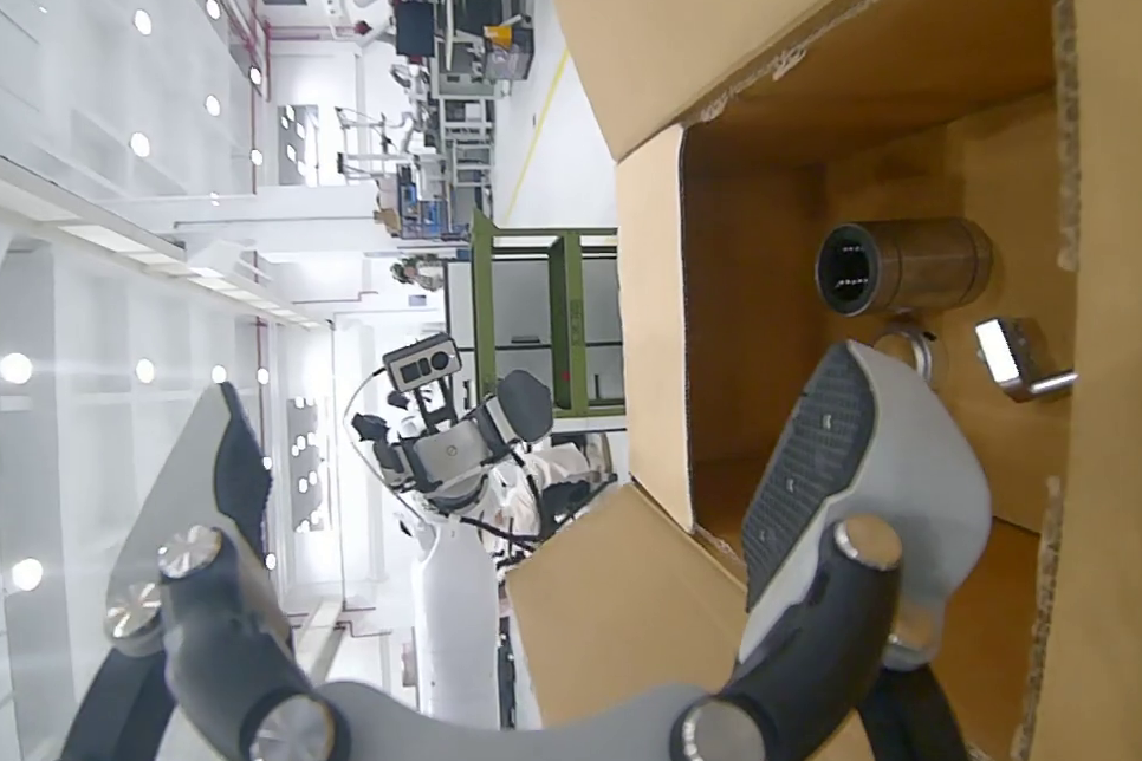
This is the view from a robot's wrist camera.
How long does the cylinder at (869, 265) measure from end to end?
Looks like 8.7 centimetres.
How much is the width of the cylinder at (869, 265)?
About 4.6 centimetres across.
